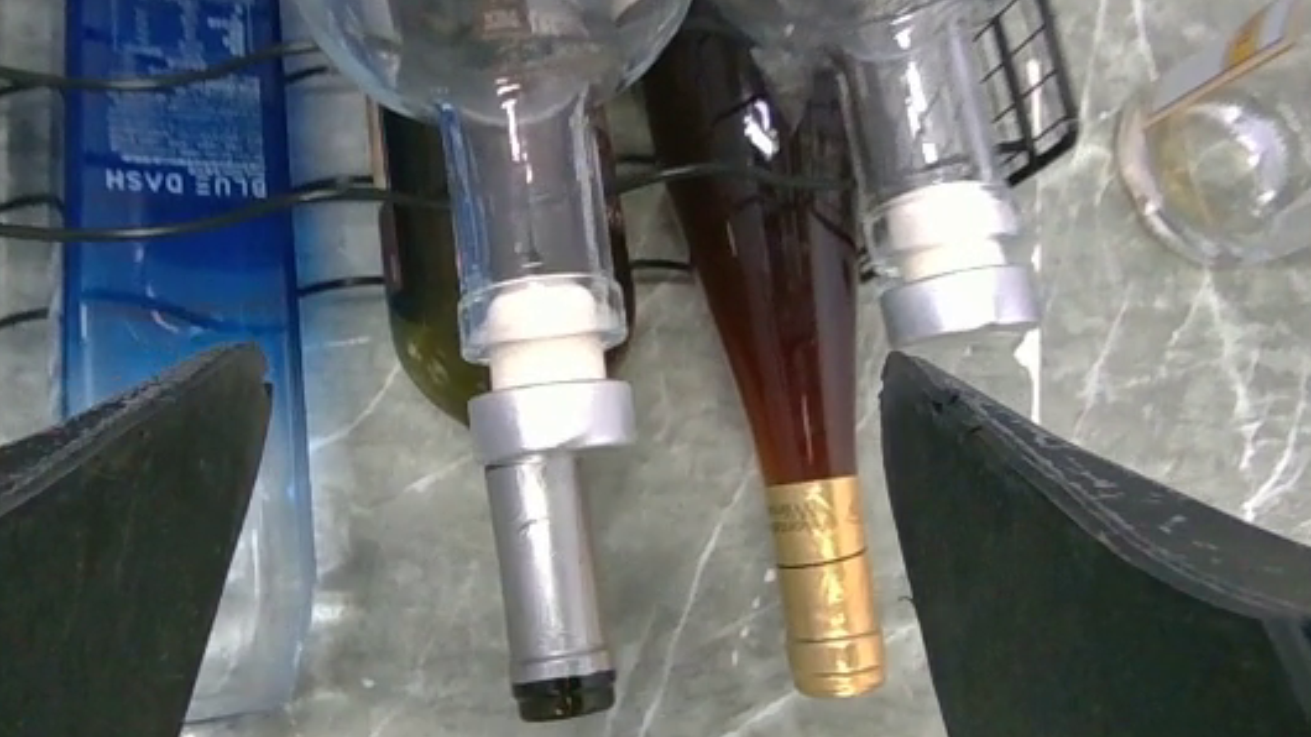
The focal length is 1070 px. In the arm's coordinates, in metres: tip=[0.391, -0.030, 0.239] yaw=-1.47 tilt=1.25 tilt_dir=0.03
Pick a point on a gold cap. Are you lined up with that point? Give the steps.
Gold cap: pixel (829, 594)
Spot straight below the gripper: (518, 441)
Error right in the picture: about 0.108 m
Error up in the picture: about -0.021 m
Picture right, in the arm's axes = (cos(yaw), sin(yaw)) = (cos(-1.47), sin(-1.47)) = (0.101, -0.995)
Picture up, in the arm's axes = (-sin(yaw), cos(yaw)) = (0.995, 0.101)
Move = error right * picture right + error up * picture up = 0.108 * (0.101, -0.995) + (-0.021) * (0.995, 0.101) = (-0.010, -0.110) m
Target = tip + move = (0.391, -0.030) + (-0.010, -0.110) = (0.381, -0.140) m
Length of the move = sqrt((-0.010)^2 + (-0.110)^2) = 0.110 m
Lined up (within 0.02 m)? 0.110 >= 0.02, so no
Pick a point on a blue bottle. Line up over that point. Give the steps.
Blue bottle: pixel (162, 144)
Spot straight below the gripper: (518, 441)
Error right in the picture: about -0.091 m
Error up in the picture: about 0.091 m
Picture right, in the arm's axes = (cos(yaw), sin(yaw)) = (cos(-1.47), sin(-1.47)) = (0.101, -0.995)
Picture up, in the arm's axes = (-sin(yaw), cos(yaw)) = (0.995, 0.101)
Move = error right * picture right + error up * picture up = -0.091 * (0.101, -0.995) + 0.091 * (0.995, 0.101) = (0.081, 0.100) m
Target = tip + move = (0.391, -0.030) + (0.081, 0.100) = (0.472, 0.070) m
Length of the move = sqrt(0.081^2 + 0.100^2) = 0.129 m
Lined up before the move (within 0.02 m)? 0.129 >= 0.02, so no
